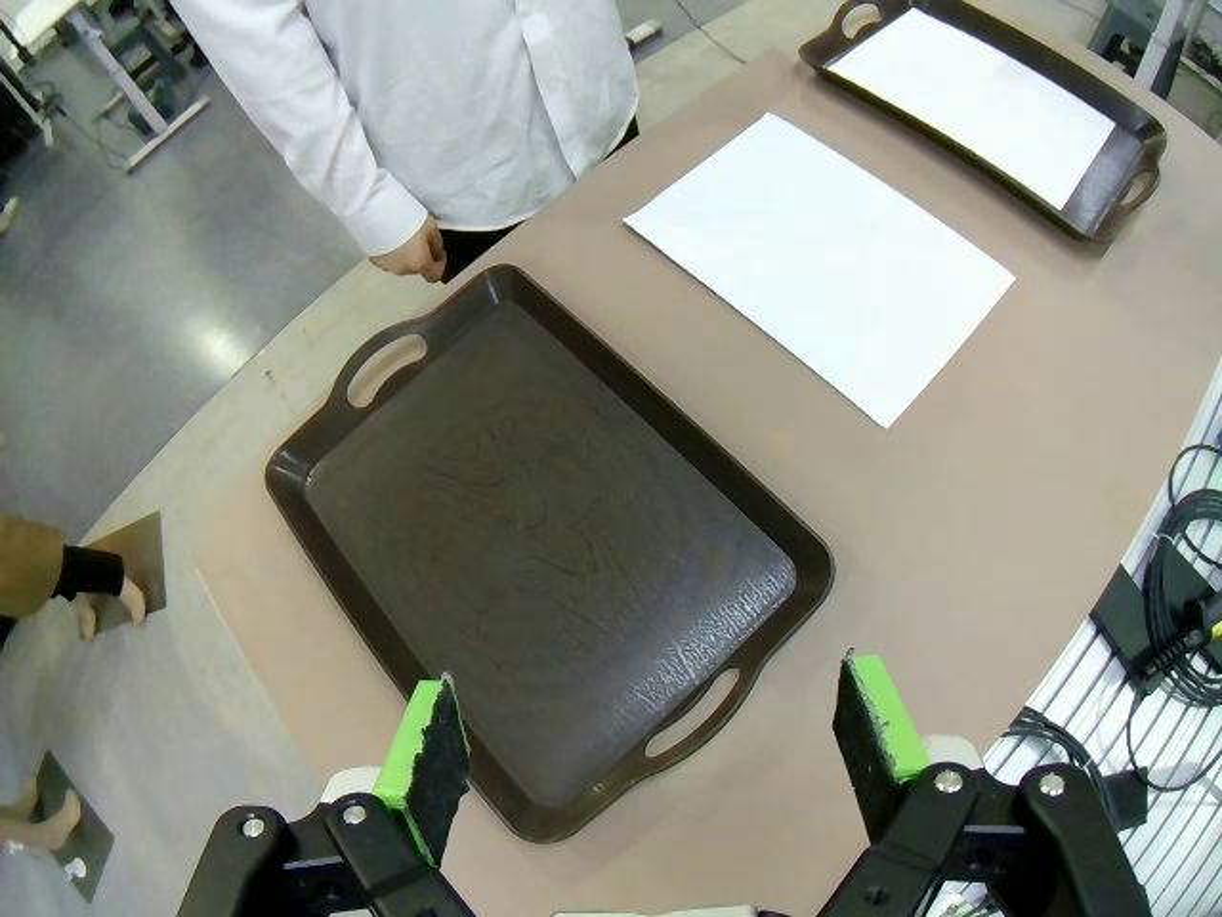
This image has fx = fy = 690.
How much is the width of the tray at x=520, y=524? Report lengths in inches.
11.5 inches.

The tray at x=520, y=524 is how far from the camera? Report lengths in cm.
52.1 centimeters.

